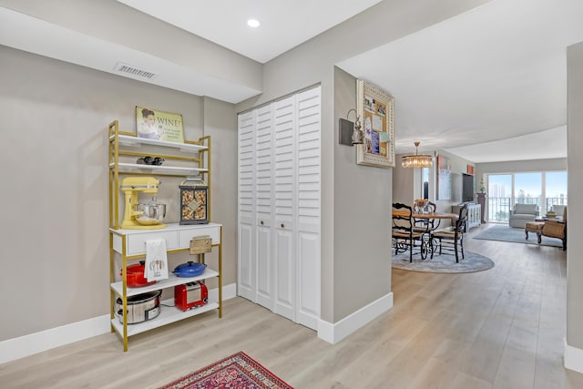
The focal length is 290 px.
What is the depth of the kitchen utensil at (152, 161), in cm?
260.2
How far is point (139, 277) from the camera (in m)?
2.361
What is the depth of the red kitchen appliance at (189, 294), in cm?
266.2
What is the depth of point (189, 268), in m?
2.641
